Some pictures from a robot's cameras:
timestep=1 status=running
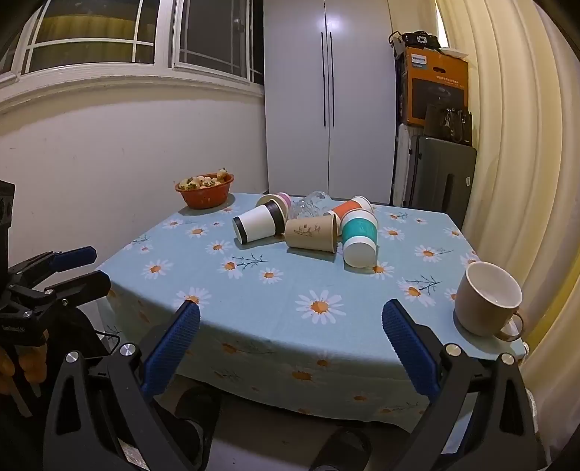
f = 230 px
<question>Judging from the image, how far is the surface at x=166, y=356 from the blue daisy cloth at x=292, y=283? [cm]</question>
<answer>27.6</answer>
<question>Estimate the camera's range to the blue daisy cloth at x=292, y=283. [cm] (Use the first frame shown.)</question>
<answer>34.1</answer>
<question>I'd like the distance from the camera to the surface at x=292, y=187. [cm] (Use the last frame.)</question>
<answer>188.0</answer>
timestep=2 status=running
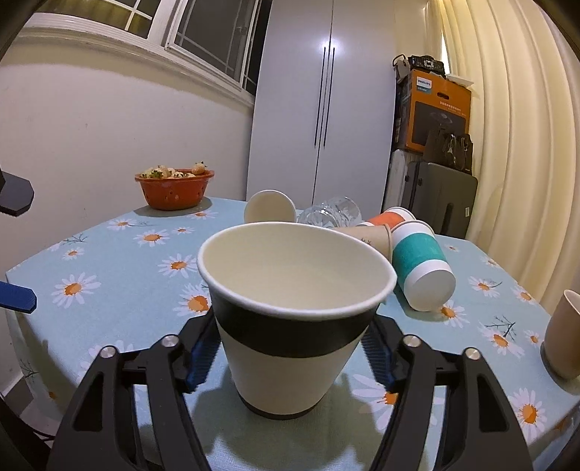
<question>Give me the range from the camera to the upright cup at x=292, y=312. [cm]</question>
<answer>5.5</answer>
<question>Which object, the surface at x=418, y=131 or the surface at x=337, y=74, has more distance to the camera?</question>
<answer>surface at x=337, y=74</answer>
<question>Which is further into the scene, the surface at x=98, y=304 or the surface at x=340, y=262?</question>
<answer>surface at x=98, y=304</answer>
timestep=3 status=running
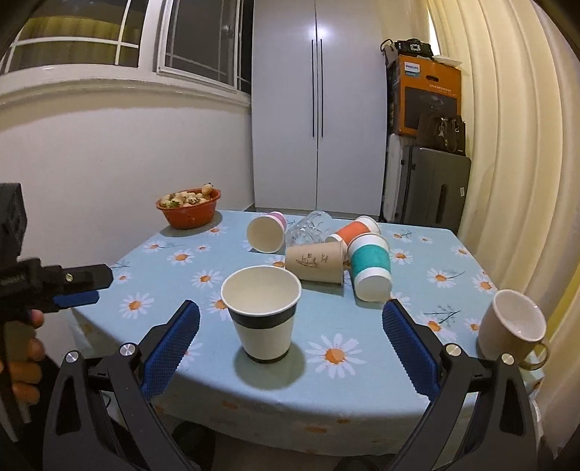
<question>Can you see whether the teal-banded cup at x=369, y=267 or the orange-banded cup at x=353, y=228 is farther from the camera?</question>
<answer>orange-banded cup</answer>
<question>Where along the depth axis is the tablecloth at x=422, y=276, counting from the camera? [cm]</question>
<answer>36.2</answer>
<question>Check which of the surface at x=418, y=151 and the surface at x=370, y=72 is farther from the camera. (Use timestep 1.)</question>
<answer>surface at x=370, y=72</answer>
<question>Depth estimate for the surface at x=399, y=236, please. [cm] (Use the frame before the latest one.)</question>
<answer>24.1</answer>
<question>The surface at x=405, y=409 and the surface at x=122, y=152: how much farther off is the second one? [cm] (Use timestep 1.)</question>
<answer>36.6</answer>
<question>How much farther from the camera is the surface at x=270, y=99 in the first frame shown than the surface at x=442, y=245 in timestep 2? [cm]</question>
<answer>117.5</answer>
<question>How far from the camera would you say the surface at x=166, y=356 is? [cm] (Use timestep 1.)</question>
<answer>7.1</answer>
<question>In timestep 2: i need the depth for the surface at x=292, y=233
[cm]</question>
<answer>11.5</answer>
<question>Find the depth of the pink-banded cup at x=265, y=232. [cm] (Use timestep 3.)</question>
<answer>43.6</answer>
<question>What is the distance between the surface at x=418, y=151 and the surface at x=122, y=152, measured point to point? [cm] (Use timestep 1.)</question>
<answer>143.2</answer>
